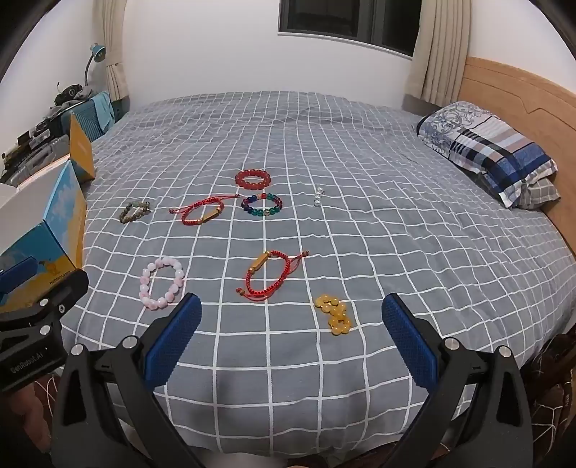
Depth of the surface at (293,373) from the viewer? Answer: 6.8 inches
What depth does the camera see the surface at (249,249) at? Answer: 11.5 inches
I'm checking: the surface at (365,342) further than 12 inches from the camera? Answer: no
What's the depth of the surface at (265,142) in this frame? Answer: 24.8 inches
